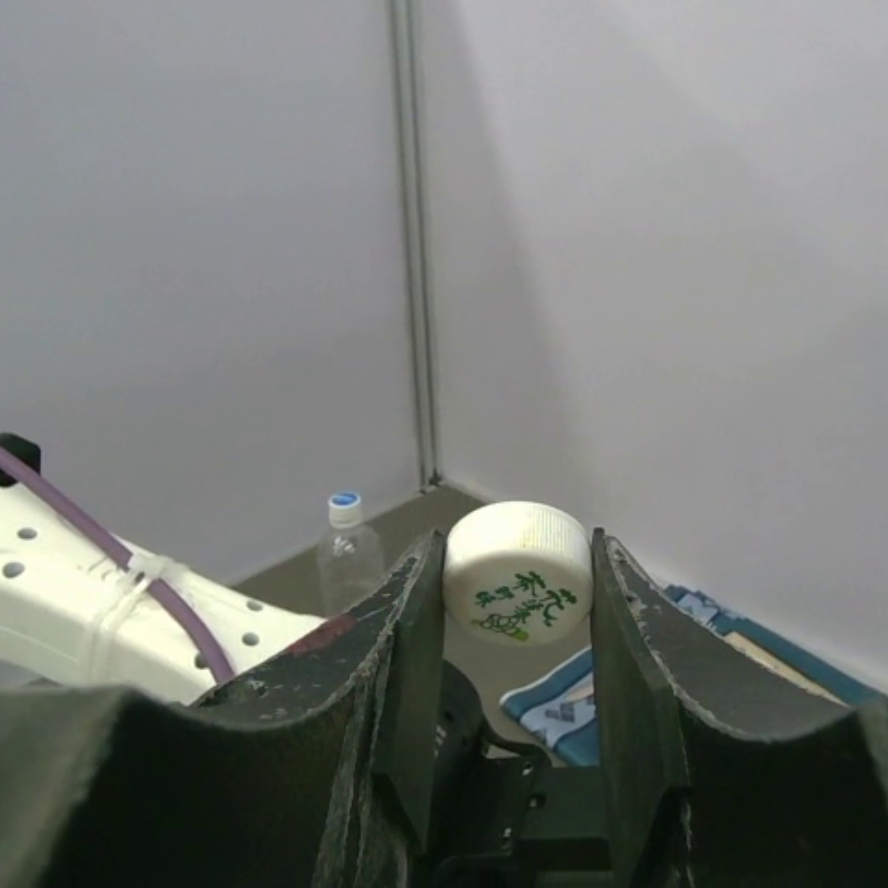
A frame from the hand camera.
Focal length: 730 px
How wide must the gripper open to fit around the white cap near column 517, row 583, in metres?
about 0.026 metres
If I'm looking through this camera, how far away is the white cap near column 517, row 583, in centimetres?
about 13.2 centimetres
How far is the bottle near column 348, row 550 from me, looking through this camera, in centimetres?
about 69.6 centimetres
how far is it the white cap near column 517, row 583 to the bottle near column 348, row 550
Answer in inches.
about 23.5 inches
